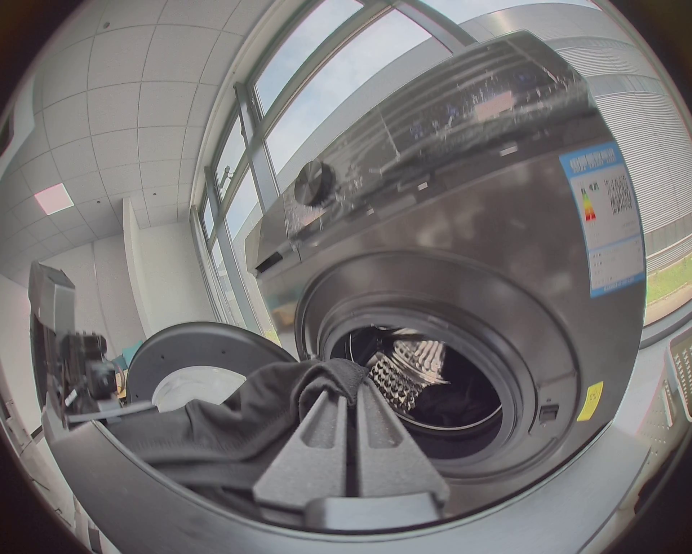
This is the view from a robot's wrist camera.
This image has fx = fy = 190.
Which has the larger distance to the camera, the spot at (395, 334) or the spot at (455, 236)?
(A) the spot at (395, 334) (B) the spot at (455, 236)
(A) the spot at (395, 334)
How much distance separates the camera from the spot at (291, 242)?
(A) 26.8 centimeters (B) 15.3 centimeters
(A) 26.8 centimeters
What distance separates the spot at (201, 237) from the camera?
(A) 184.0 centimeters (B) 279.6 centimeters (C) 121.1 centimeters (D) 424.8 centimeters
(B) 279.6 centimeters
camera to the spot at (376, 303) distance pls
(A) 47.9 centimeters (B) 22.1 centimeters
(B) 22.1 centimeters
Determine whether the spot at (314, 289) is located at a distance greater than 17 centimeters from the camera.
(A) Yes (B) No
(A) Yes
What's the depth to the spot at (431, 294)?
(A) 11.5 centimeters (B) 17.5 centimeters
(B) 17.5 centimeters
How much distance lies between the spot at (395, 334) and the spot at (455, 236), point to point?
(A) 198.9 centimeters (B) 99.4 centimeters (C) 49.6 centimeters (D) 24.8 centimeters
(C) 49.6 centimeters
